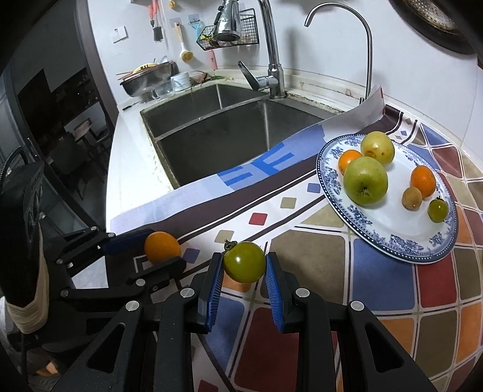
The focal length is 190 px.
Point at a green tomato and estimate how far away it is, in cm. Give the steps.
Location: (244, 259)
Opposite edges: (243, 283), (245, 241)
Apparent size = sqrt((245 - 243)^2 + (283 - 241)^2) = 42 px
Actual size: about 2.6 cm
Distance = focal length * actual size / apparent size = 190 * 2.6 / 42 = 11.8 cm
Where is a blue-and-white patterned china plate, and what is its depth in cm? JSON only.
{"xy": [401, 233], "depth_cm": 13.6}
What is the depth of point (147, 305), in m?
0.068
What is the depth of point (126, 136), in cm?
43.8
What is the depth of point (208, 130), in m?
0.410
